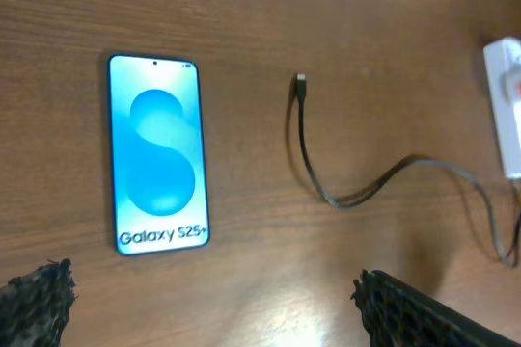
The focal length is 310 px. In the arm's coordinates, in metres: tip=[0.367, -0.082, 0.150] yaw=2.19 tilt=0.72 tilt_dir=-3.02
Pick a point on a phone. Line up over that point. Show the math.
Phone: pixel (160, 215)
Going straight down, the gripper lands at: (140, 247)
Gap right in the image ≈ 0.014 m
Gap up in the image ≈ 0.025 m
Image right, in the arm's axes = (cos(yaw), sin(yaw)) = (cos(2.19), sin(2.19)) = (-0.580, 0.814)
Image up, in the arm's axes = (-sin(yaw), cos(yaw)) = (-0.814, -0.580)
Move = gap right × image right + gap up × image up = 0.014 × (-0.580, 0.814) + 0.025 × (-0.814, -0.580) = (-0.028, -0.003) m
Target = tip + move = (0.367, -0.082) + (-0.028, -0.003) = (0.339, -0.085) m
Distance to move = √((-0.028)² + (-0.003)²) = 0.028 m
Lined up before moving (within 0.02 m)? 0.028 ≥ 0.02, so no
